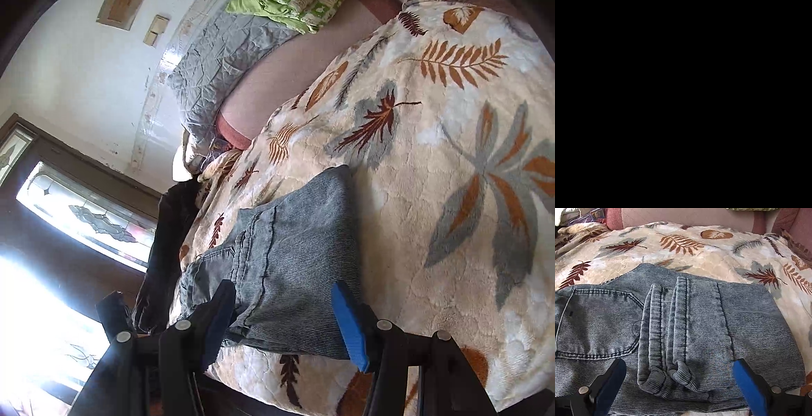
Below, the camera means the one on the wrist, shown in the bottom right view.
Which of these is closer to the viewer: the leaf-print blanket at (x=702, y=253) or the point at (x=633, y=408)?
point at (x=633, y=408)

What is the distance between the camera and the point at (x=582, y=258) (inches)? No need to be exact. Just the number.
13

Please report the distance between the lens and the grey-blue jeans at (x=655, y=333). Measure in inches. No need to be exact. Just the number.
6

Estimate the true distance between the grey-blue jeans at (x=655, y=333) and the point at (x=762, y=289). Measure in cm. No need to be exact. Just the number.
20

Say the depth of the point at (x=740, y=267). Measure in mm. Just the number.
313

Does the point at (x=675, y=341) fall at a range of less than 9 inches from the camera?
yes

